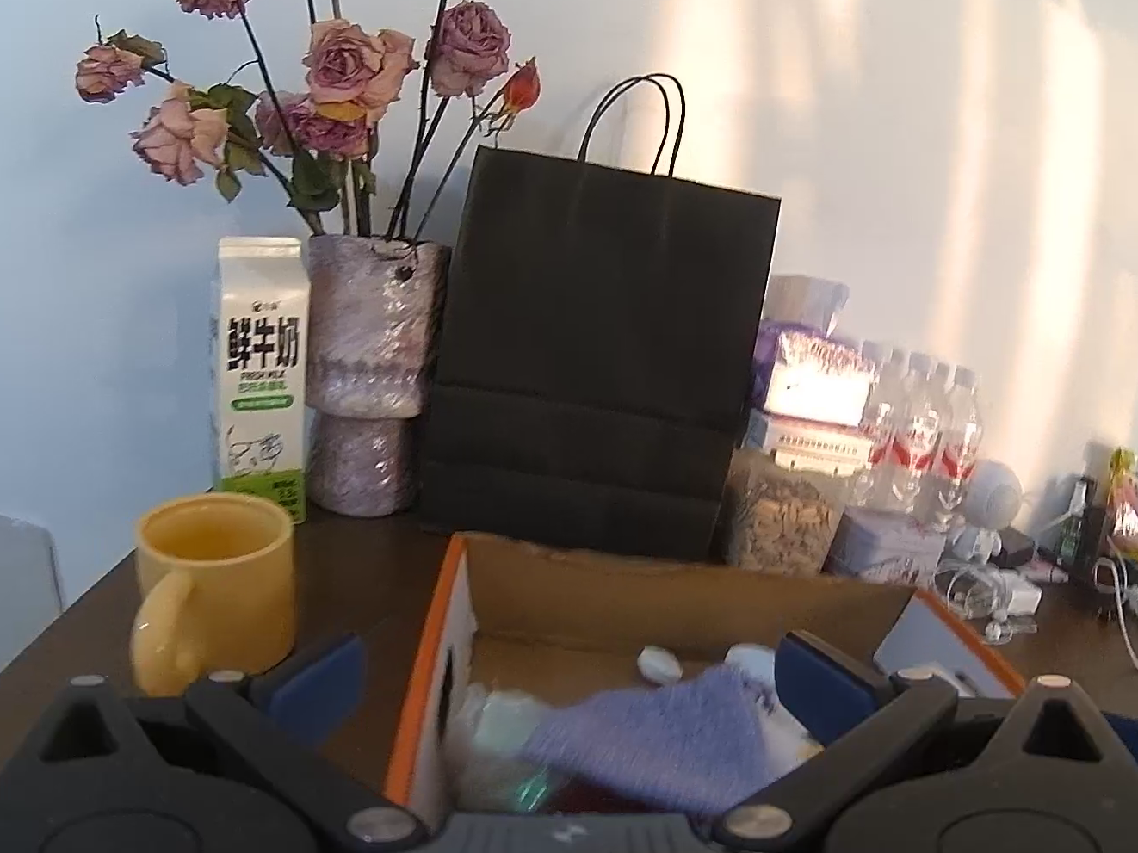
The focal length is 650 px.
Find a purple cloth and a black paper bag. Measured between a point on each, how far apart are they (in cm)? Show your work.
Purple cloth: at (652, 735), depth ≈ 26.6 cm
Black paper bag: at (592, 352), depth ≈ 51.4 cm
Gap in the image plane ≈ 21.6 cm
Depth gap = 51.4 - 26.6 = 24.8 cm
Total distance = sqrt(gap in the image plane^2 + depth gap^2) = sqrt(21.6^2 + 24.8^2) = 32.9 cm
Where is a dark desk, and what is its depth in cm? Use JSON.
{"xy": [370, 584], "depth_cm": 44.9}
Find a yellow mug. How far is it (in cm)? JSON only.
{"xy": [219, 584], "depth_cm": 29.2}
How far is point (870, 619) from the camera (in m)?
0.42
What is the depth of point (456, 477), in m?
0.54
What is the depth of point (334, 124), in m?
0.37
